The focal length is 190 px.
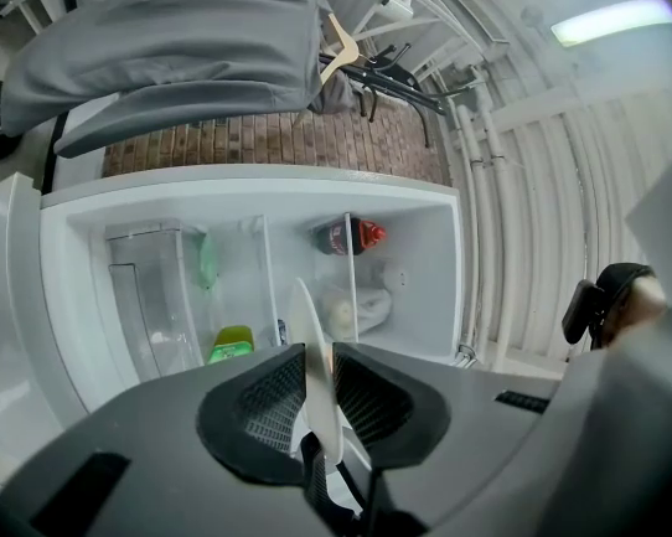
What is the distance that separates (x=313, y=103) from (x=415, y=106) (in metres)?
0.45

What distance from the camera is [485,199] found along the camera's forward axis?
112.9 centimetres

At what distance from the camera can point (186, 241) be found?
388 mm

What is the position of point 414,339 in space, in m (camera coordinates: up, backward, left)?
(-0.230, -0.572, -0.254)

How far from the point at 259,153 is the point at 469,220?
1524 mm

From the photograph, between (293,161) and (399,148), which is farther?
(399,148)

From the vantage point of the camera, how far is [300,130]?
0.79 m

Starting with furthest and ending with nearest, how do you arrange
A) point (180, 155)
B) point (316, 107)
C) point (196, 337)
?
point (180, 155), point (316, 107), point (196, 337)

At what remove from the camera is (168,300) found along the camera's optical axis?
9.99 inches

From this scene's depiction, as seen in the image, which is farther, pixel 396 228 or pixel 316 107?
pixel 396 228

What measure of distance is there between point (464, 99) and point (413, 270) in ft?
5.58

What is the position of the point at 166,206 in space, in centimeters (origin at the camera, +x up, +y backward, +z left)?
(8.2, -19.1, 23.4)

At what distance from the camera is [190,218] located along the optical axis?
0.29 m

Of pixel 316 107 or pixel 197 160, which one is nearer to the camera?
pixel 316 107

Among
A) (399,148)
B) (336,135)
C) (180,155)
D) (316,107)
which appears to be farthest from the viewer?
(399,148)

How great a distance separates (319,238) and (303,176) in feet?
1.31

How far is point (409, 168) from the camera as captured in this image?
1.12 metres

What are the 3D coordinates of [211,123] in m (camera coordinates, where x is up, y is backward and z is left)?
(0.655, -0.591, 0.562)

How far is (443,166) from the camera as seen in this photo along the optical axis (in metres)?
1.31

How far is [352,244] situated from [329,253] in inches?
7.60

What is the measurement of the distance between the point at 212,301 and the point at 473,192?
5.656ft

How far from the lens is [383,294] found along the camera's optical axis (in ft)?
2.07

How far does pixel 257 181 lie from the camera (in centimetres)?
21.2
